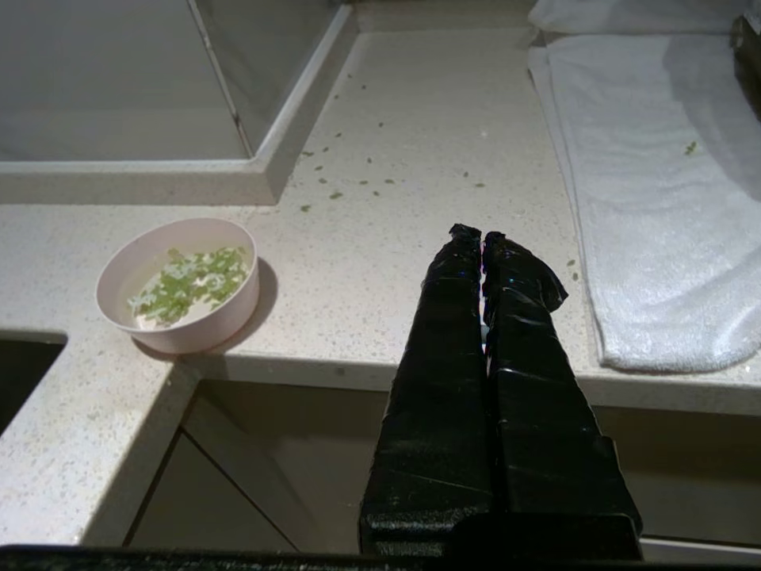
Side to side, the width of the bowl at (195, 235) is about 0.12 metres.
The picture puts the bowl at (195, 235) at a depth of 0.43 metres.
